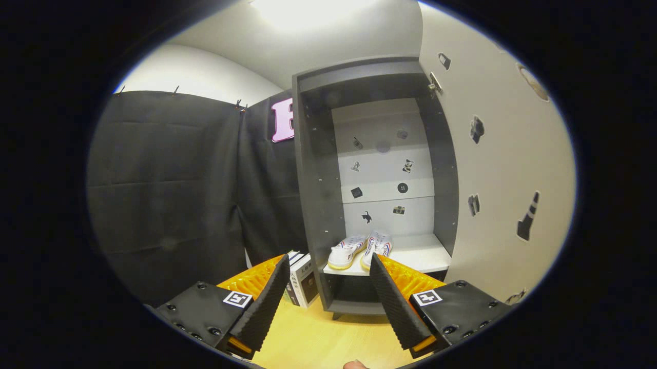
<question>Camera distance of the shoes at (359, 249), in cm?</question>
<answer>42.6 centimeters</answer>
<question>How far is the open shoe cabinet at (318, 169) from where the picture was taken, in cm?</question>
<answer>42.7 centimeters</answer>
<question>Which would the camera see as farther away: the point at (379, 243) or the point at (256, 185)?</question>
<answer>the point at (256, 185)</answer>
